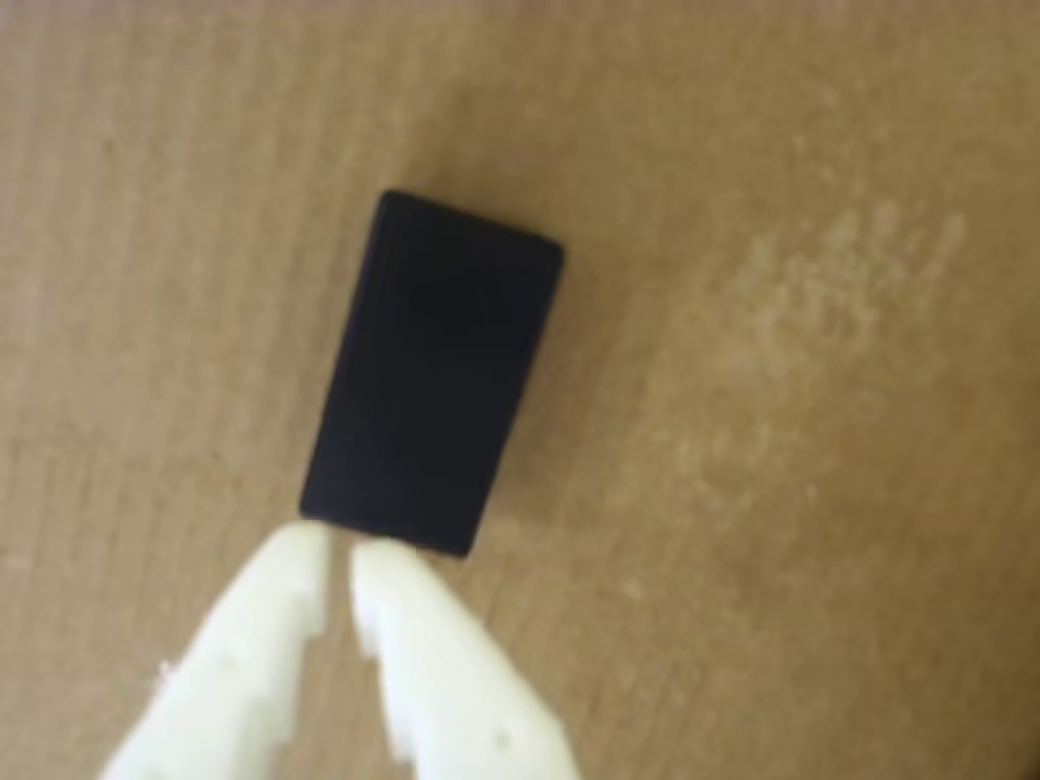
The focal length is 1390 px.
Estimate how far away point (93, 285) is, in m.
0.162
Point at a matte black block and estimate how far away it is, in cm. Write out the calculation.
Pixel: (452, 296)
Endpoints: (378, 533), (475, 218)
Apparent size = sqrt((475 - 378)^2 + (533 - 218)^2) = 330 px
True size ≈ 3.7 cm
Depth = focal length * true size / apparent size = 1390 * 3.7 / 330 = 15.6 cm
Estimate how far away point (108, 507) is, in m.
0.167
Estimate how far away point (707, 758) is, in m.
0.196
